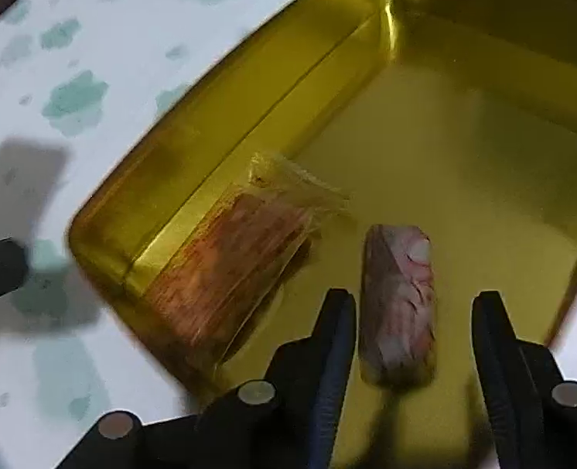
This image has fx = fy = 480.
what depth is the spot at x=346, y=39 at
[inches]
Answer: 10.2 in
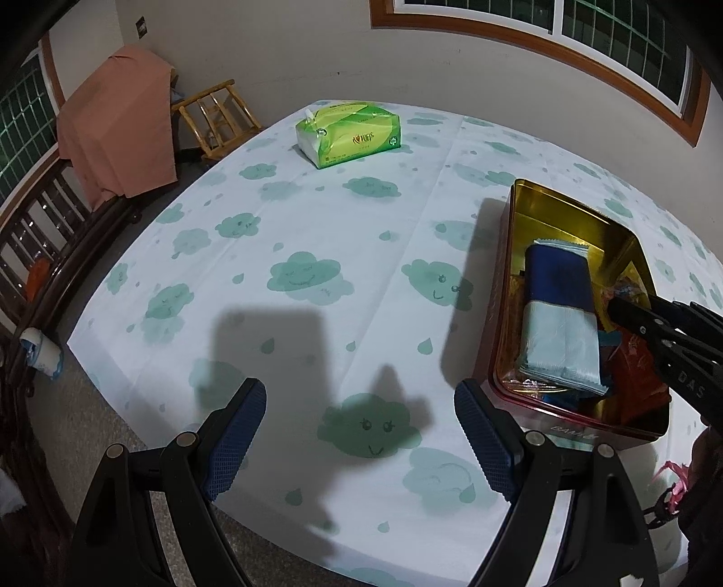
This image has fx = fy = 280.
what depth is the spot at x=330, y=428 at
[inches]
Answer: 6.9 in
